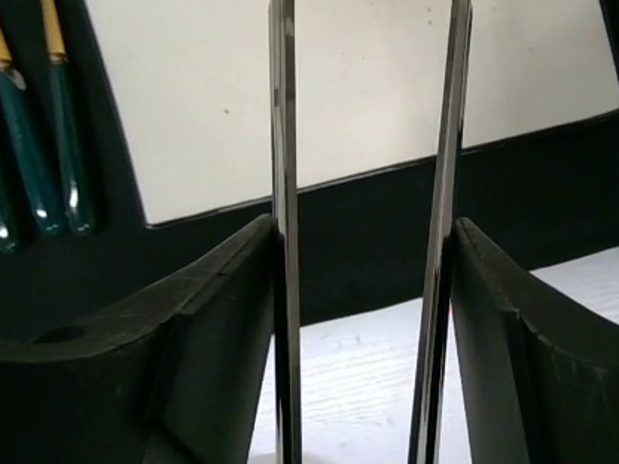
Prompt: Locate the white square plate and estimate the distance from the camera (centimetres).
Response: (x=344, y=87), 25.0cm

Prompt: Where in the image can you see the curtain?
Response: No curtain in this image.

